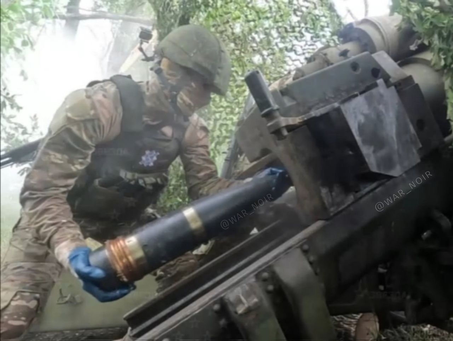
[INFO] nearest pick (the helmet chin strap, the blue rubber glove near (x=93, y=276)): the blue rubber glove
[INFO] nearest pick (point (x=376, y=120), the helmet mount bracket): point (x=376, y=120)
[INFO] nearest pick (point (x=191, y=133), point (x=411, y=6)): point (x=411, y=6)
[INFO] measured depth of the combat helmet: 2.7 m
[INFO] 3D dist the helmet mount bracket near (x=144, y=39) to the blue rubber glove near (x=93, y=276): 0.8 m
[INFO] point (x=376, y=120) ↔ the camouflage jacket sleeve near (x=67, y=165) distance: 1.0 m
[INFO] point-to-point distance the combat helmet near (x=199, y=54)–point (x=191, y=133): 0.4 m
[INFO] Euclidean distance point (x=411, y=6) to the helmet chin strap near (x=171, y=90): 0.8 m
